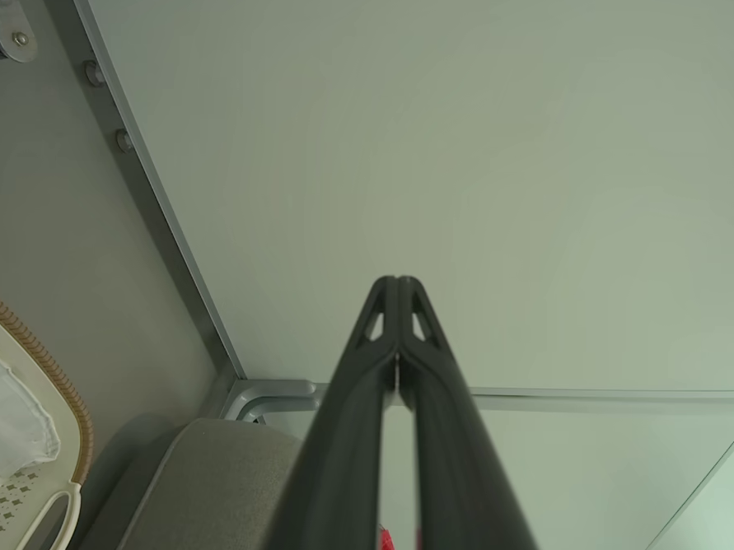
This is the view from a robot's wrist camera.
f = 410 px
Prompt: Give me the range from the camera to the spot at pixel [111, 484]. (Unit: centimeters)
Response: approximately 64.9 centimeters

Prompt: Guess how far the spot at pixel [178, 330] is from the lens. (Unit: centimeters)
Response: approximately 83.0 centimeters

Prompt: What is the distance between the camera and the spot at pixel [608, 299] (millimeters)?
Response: approximately 665 millimeters

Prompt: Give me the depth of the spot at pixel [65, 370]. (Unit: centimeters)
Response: approximately 57.4 centimeters

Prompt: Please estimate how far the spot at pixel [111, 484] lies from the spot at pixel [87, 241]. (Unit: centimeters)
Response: approximately 38.5 centimeters

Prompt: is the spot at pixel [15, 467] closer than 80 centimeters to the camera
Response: yes

